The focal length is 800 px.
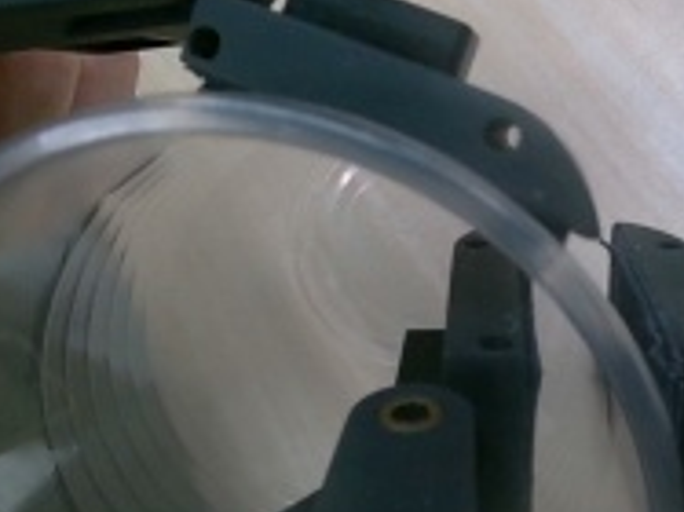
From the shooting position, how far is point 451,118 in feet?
0.212

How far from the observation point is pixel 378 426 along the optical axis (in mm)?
66

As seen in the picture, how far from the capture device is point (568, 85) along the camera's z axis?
19.1 centimetres

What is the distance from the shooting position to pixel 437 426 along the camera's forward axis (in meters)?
0.066

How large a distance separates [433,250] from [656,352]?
12.0cm

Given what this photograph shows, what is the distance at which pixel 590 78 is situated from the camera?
188 mm

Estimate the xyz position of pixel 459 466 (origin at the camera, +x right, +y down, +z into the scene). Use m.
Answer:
(0.009, 0.016, 0.060)

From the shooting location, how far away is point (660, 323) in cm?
7.7

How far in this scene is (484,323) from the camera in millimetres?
77

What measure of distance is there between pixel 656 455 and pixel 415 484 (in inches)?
1.07

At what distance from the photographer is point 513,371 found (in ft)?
0.234

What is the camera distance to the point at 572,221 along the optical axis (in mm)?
70

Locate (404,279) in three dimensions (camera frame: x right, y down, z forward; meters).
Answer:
(0.016, 0.006, 0.195)

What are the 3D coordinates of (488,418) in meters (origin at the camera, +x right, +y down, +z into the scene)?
(0.014, 0.015, 0.072)
